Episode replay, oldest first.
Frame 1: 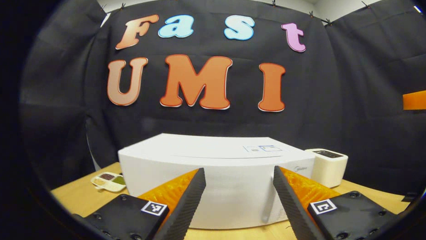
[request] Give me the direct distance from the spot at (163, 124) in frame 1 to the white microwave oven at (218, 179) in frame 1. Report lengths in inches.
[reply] 23.5
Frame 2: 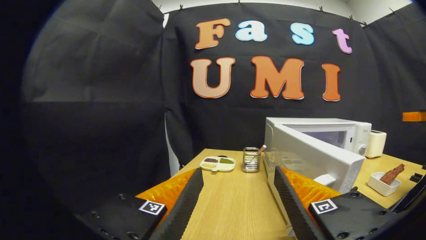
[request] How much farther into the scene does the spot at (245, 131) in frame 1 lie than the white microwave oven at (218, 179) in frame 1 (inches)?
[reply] 20.4
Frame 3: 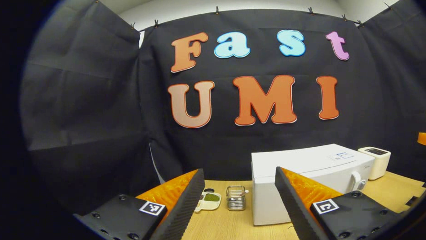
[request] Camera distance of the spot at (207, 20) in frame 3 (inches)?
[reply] 33.1
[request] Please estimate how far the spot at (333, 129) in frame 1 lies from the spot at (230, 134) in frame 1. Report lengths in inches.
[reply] 27.5
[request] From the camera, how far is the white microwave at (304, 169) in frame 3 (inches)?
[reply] 13.6
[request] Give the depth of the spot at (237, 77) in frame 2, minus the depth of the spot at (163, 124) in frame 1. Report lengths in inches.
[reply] 5.7
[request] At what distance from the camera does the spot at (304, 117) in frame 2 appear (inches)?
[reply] 32.4
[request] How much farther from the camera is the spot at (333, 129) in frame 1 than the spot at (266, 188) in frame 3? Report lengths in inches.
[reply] 16.0
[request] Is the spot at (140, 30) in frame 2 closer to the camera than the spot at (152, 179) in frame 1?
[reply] No
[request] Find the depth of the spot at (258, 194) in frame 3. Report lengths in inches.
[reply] 12.7
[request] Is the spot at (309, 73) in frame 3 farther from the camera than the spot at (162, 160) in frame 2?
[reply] No
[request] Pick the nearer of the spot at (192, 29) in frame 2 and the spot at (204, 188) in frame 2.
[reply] spot at (204, 188) in frame 2
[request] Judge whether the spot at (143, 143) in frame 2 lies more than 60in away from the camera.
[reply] No
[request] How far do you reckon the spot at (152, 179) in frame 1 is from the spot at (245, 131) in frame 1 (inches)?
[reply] 23.2
